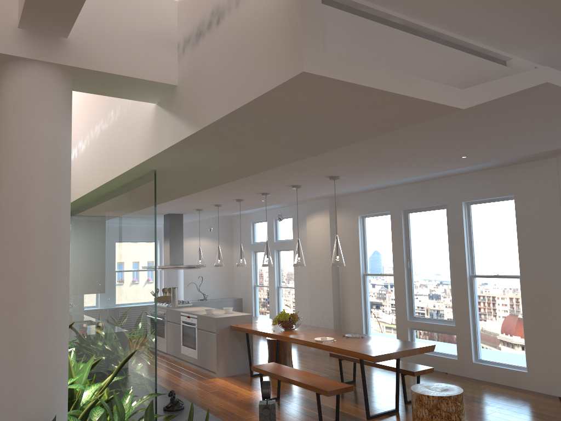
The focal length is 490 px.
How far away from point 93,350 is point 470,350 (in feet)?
15.4

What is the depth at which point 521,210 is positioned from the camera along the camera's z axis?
591cm

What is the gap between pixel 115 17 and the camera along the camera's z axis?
2.46m

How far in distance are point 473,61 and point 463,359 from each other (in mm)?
5126

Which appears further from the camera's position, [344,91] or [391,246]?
[391,246]

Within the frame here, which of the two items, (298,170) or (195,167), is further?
(298,170)

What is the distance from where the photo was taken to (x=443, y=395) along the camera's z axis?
14.0ft

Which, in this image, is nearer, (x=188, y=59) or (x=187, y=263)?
(x=188, y=59)

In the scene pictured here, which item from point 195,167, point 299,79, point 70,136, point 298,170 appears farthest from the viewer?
point 298,170

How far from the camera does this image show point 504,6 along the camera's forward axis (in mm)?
2132

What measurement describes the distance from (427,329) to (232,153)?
5.20m

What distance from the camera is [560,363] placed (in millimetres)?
5472

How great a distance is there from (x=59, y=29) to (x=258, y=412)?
4.31 m

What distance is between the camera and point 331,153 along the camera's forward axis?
4198 mm

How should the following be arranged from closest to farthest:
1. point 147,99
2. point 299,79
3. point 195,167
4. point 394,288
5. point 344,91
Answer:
point 299,79
point 344,91
point 147,99
point 195,167
point 394,288

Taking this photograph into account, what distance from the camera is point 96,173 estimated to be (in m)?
4.09

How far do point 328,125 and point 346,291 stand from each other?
21.3 ft

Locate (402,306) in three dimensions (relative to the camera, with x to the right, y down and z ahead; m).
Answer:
(1.86, 1.47, 7.43)

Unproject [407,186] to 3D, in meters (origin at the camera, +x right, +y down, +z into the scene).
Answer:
(1.94, -0.37, 7.42)

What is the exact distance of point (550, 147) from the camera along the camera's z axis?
4.21 metres

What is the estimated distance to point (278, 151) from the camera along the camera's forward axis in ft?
9.43

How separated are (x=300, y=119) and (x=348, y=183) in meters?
3.81

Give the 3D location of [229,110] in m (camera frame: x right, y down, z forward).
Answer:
(-0.22, -0.43, 2.09)
